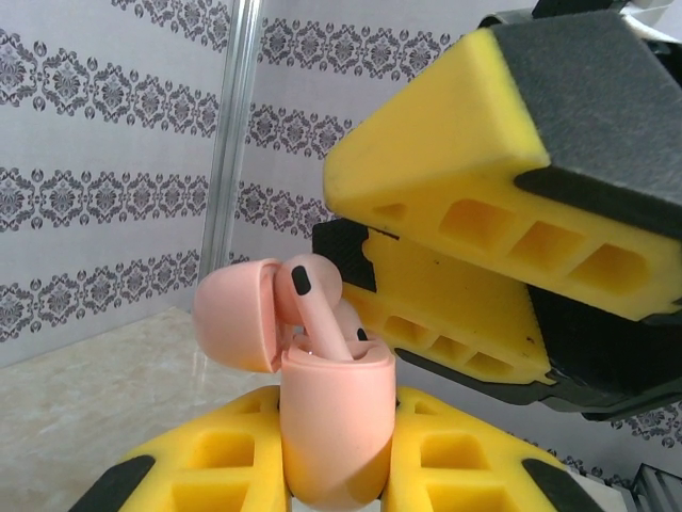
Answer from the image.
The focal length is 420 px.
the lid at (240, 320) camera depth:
7.6cm
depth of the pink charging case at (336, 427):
6.6cm
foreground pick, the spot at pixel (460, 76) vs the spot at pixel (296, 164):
the spot at pixel (460, 76)
